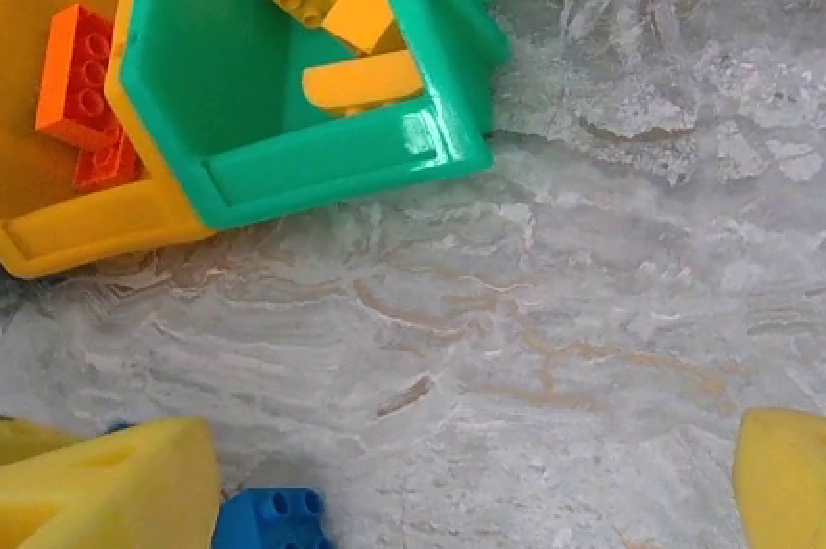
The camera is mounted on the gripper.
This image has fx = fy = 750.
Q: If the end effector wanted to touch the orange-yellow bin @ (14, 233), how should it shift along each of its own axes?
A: Left by 0.200 metres, down by 0.095 metres, forward by 0.215 metres
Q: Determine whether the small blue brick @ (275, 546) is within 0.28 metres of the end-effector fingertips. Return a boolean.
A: True
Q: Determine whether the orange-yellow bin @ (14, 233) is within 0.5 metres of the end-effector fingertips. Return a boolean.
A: True
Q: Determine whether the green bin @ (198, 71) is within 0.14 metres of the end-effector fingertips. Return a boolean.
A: False
